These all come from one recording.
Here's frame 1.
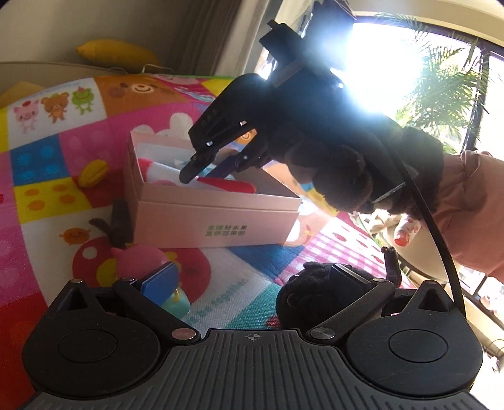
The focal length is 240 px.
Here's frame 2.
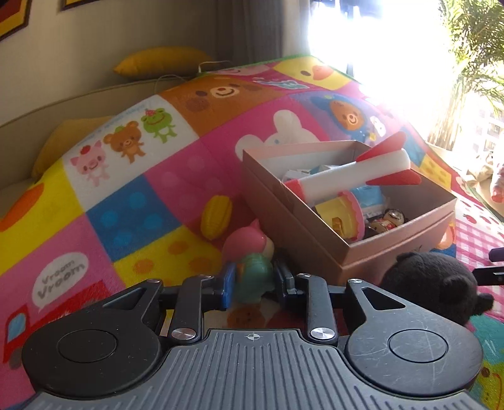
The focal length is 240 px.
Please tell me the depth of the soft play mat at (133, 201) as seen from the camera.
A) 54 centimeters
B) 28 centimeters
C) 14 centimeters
B)
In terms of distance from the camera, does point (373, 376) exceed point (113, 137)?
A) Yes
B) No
B)
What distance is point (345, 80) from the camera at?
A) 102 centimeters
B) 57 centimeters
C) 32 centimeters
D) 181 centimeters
B)
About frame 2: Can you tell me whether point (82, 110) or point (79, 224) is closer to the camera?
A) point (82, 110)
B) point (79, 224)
B)
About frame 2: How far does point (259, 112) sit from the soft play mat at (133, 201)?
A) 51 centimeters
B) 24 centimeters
B)
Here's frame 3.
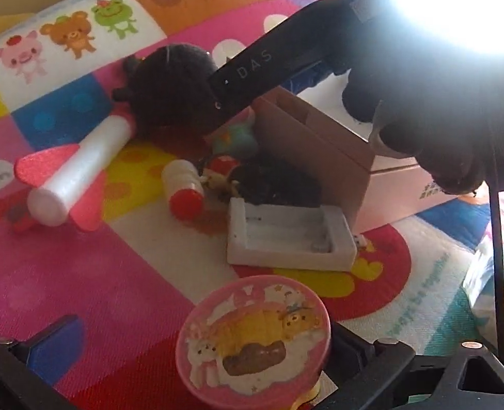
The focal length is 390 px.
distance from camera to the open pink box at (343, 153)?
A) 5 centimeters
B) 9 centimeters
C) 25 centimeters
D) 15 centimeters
C)
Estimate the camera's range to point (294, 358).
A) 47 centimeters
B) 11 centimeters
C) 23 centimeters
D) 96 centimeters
B)
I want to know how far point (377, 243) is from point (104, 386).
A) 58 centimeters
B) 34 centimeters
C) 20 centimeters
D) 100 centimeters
C)
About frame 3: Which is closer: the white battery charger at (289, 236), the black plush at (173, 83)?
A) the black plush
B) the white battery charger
B)
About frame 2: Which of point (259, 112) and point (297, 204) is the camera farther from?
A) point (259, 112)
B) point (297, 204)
A)
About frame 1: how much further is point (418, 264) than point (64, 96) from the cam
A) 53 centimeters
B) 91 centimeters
A)
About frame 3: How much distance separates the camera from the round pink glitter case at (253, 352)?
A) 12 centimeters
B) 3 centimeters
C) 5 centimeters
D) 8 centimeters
A)
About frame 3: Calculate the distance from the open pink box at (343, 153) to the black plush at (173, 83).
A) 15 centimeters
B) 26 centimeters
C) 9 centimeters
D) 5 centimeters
A)
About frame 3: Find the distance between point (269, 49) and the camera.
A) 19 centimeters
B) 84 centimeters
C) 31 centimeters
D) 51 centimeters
A)
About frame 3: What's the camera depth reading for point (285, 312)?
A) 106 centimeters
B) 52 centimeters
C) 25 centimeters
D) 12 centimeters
D)
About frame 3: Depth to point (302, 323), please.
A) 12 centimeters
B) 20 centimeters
A)
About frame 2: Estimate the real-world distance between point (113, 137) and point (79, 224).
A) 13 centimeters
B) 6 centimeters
A)
